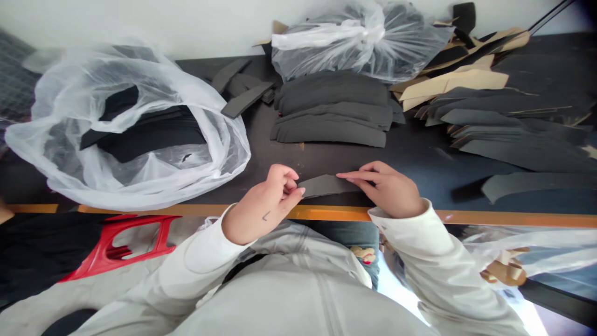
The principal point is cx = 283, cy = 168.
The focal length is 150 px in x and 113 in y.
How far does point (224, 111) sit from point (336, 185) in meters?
0.30

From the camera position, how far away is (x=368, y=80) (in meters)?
0.29

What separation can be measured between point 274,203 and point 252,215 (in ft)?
0.10

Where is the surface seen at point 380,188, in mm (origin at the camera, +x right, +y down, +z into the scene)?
(148, 41, 227)

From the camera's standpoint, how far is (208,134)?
0.971ft

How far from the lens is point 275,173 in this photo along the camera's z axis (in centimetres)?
19.5

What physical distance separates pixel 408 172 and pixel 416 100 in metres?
0.21

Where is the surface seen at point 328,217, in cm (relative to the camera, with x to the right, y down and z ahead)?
(8.0, 11.9, 26.9)

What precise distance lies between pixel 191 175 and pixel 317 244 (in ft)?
1.06

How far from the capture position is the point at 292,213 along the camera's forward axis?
0.27 m

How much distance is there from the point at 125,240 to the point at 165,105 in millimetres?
1425

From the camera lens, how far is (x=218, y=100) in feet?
1.06

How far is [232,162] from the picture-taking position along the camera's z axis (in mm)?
307

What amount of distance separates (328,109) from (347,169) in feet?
0.52

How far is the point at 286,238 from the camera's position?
1.037 feet

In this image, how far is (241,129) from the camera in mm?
317

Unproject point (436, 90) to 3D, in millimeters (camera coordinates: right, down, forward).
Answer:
(313, -209, 305)

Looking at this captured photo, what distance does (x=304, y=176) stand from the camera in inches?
11.75
